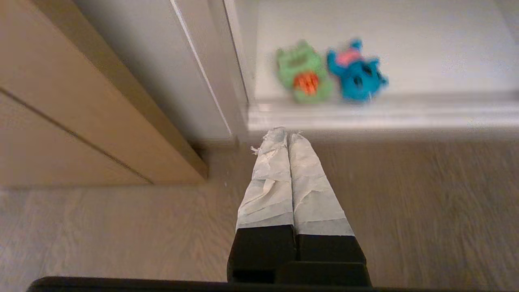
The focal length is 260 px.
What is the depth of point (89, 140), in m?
0.474
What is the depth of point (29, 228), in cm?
75.6
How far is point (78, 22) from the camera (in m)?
0.274
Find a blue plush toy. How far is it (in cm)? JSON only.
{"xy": [363, 80], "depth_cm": 66.7}
